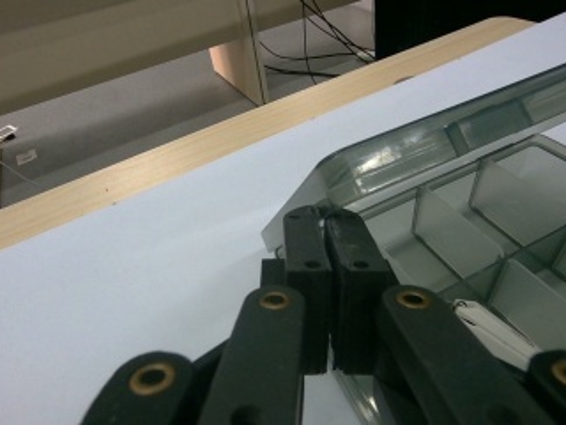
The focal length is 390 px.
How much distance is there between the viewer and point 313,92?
0.467 meters

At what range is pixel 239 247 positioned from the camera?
0.266 m

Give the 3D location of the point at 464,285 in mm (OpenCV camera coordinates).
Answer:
(85, 34, 178)

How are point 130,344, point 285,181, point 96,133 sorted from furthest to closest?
point 96,133, point 285,181, point 130,344

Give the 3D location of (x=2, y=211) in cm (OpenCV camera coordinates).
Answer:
(-26.8, -0.1, 36.9)

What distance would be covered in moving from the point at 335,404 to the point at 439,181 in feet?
0.466

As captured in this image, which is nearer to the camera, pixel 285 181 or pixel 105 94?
pixel 285 181

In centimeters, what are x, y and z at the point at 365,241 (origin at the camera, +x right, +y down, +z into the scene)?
(1.9, 0.7, 9.0)

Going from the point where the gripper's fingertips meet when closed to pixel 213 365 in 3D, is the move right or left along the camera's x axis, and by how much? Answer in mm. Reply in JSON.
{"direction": "left", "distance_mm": 23}

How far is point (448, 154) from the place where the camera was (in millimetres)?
121

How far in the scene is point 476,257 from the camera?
0.203m

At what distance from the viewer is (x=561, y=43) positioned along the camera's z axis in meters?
0.440

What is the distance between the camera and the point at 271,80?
1.964 metres

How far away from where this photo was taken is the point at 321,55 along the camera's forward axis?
6.895ft

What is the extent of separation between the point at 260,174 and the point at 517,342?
219 mm

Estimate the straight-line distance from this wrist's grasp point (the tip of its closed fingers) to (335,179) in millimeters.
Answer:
18

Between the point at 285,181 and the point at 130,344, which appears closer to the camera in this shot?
the point at 130,344

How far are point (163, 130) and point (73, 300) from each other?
64.36 inches

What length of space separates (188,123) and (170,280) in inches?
64.82

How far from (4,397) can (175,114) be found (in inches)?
71.00

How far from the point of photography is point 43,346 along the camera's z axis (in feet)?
0.745

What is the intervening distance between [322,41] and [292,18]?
2.167 feet

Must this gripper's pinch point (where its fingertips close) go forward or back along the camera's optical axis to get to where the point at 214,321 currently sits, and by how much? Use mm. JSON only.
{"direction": "forward", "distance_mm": 112}

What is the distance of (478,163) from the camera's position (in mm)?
236

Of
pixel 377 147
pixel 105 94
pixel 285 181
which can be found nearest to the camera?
pixel 377 147

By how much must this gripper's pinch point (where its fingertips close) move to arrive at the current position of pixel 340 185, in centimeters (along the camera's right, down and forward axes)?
(0.6, -1.6, 0.3)
